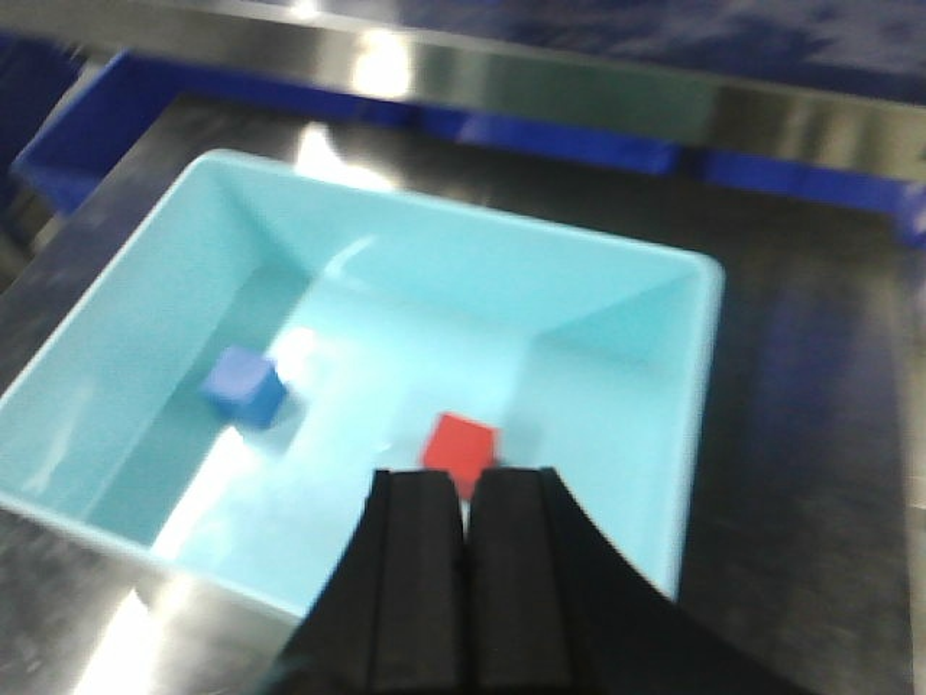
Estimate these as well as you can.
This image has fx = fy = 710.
Input: Which side edge of the image is the small blue cube at (246,390) not close to, right or left?
Output: right
Input: With zero at the image's left edge, would a horizontal ruler reading at the small blue cube at (246,390) exceed one at the red cube at (460,445)?
Output: no
